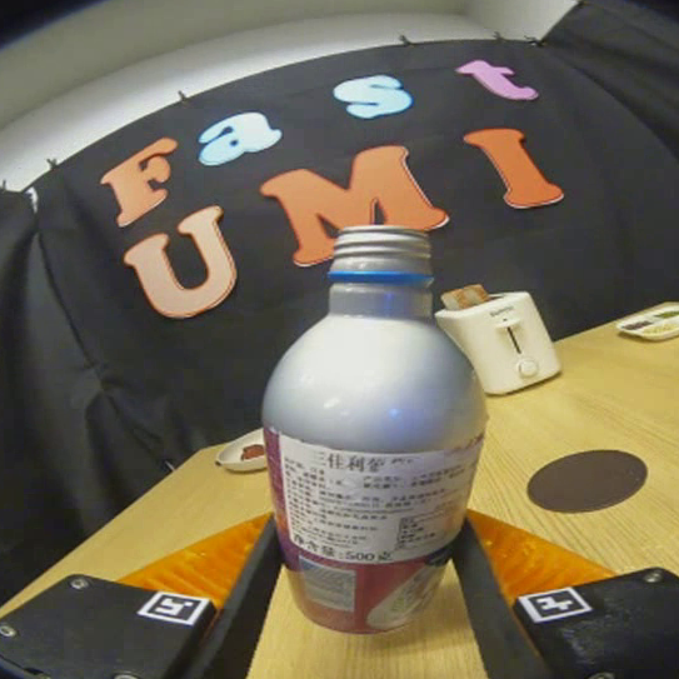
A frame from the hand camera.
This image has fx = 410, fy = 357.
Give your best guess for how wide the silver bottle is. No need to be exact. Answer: 57 mm
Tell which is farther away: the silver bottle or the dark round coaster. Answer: the dark round coaster
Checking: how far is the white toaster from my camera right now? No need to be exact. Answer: 546 mm
